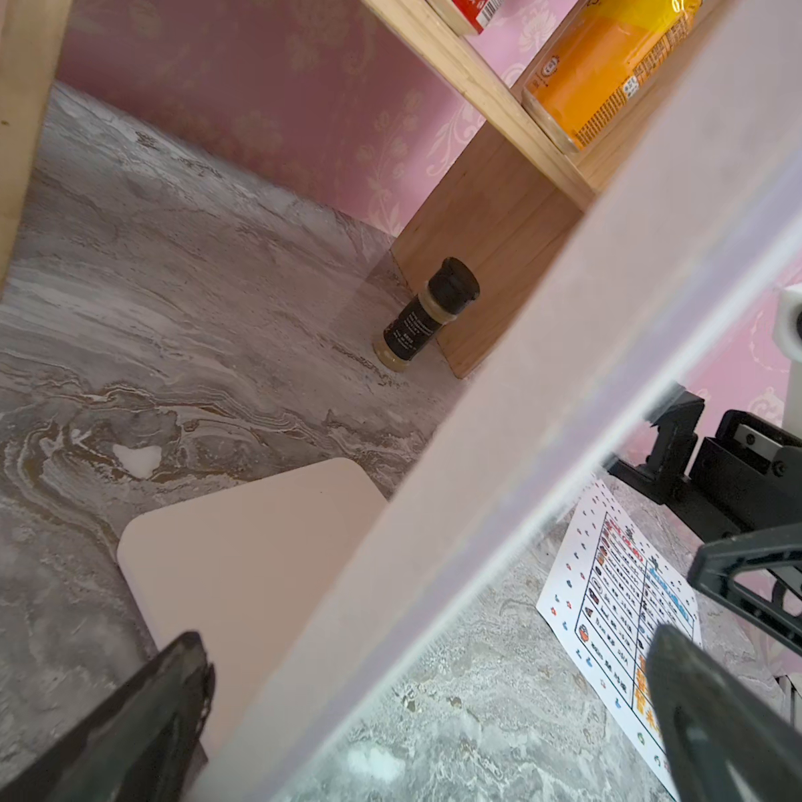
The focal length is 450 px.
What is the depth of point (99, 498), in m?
0.200
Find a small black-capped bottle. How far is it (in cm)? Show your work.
Location: (450, 291)
Opposite edges: (380, 359), (469, 270)
Apparent size = √((469 − 380)² + (359 − 270)²) = 126 px
Actual size ≈ 11.0 cm
Depth = focal length × actual size ÷ apparent size = 450 × 11.0 ÷ 126 = 39.3 cm
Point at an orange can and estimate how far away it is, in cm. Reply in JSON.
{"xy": [623, 35], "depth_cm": 29.2}
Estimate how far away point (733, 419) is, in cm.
25.8
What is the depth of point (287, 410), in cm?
30.4
